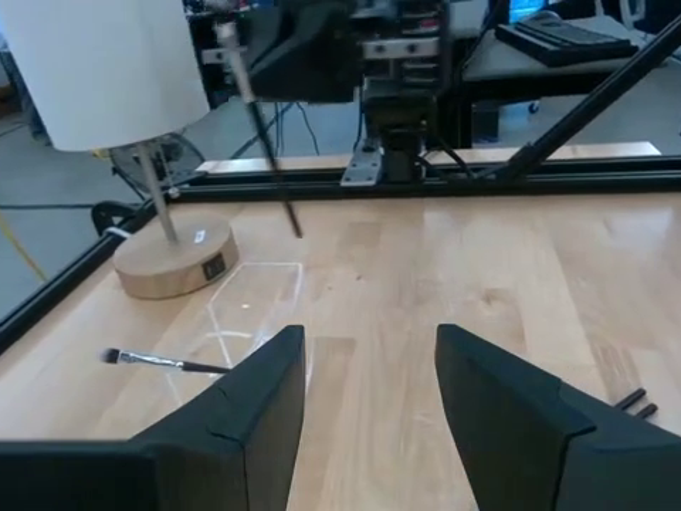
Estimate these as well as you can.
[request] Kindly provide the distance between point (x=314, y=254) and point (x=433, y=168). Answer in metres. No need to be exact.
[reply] 0.23 metres
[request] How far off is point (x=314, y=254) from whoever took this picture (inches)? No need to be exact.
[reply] 21 inches
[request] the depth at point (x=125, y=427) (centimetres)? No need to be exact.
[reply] 34 centimetres
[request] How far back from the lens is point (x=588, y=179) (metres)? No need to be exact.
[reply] 0.59 metres
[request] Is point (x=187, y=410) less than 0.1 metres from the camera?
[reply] yep
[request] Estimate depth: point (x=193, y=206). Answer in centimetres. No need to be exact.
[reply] 69 centimetres
